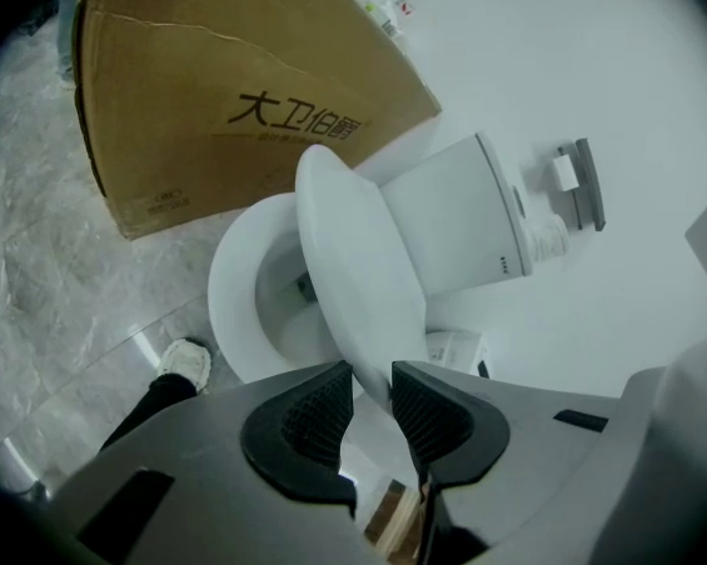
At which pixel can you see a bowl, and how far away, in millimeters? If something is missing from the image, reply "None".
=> (247, 289), 214 mm
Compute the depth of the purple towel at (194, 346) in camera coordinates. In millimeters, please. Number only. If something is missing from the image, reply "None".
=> None
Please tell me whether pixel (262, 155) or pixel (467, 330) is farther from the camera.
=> pixel (467, 330)
